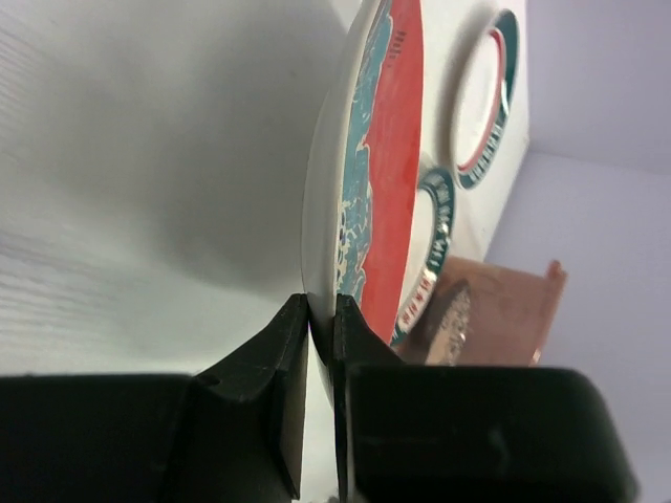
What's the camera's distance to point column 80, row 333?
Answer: ~0.168 m
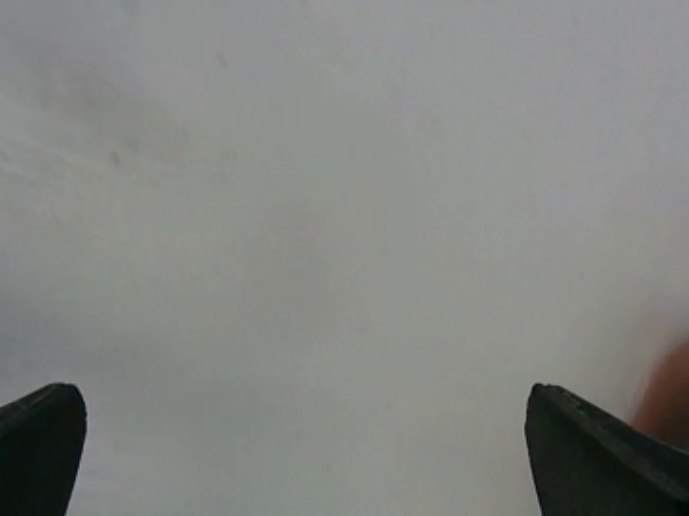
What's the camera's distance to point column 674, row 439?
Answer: ~0.433 m
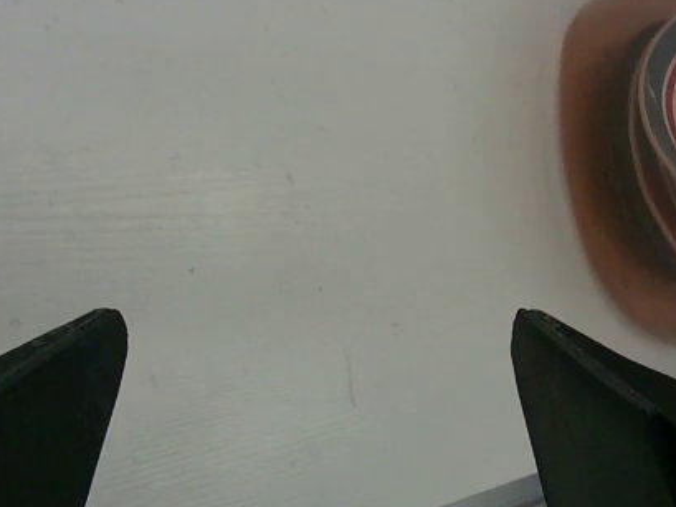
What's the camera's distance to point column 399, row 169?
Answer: ~0.399 m
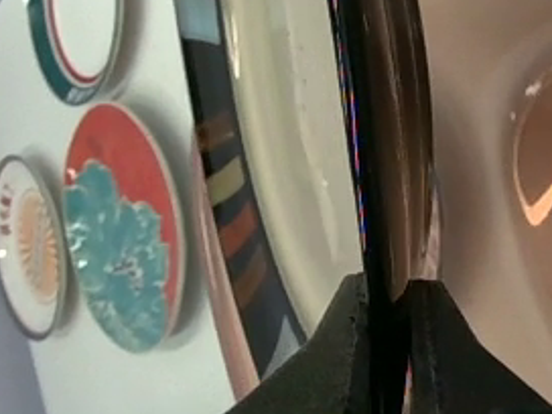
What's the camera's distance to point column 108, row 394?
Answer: ~0.808 m
